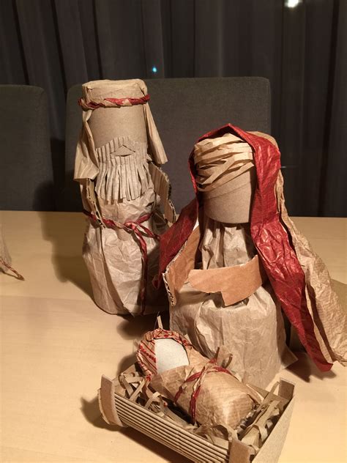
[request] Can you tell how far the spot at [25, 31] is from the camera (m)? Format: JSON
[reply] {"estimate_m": 1.625}
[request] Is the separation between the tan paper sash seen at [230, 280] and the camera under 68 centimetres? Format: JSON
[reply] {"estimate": false}
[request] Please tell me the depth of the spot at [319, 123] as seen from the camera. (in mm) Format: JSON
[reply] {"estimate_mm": 1575}
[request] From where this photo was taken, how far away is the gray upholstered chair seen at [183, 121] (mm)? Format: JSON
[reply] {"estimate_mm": 1425}
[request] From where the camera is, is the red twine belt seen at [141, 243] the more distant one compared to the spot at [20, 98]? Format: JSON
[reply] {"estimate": false}
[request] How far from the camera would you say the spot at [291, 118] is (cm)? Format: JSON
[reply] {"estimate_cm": 157.5}
